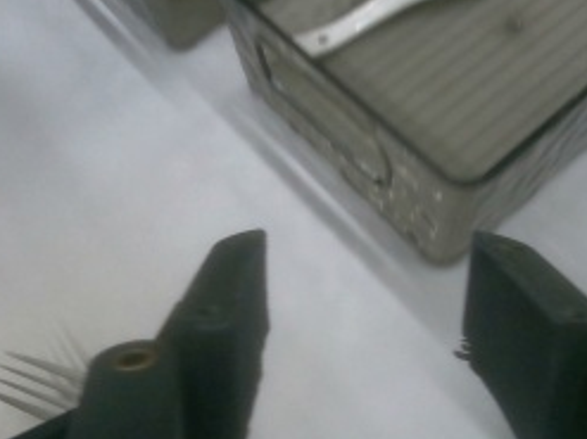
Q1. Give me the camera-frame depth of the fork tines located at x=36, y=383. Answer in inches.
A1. about 9.2 in

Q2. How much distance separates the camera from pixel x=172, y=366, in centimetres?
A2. about 6.6 cm

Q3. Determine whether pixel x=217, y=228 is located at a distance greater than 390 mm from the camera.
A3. no

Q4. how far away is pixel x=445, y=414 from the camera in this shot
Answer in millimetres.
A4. about 199 mm

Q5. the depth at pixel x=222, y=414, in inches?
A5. about 2.7 in

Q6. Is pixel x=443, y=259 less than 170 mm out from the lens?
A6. no

